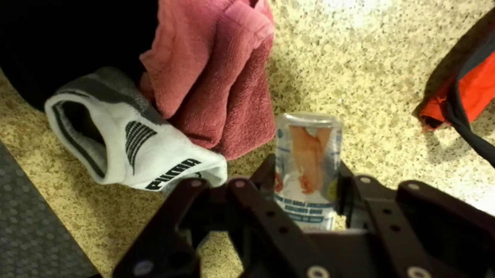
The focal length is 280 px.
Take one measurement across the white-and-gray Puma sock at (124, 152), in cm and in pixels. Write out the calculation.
Physical size: about 6.1 cm
Edge pixels: (99, 184), (158, 113)
Apparent size = sqrt((158 - 99)^2 + (184 - 113)^2) = 92 px
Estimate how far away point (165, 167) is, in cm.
23.1
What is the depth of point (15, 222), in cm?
57.2
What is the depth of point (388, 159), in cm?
28.7
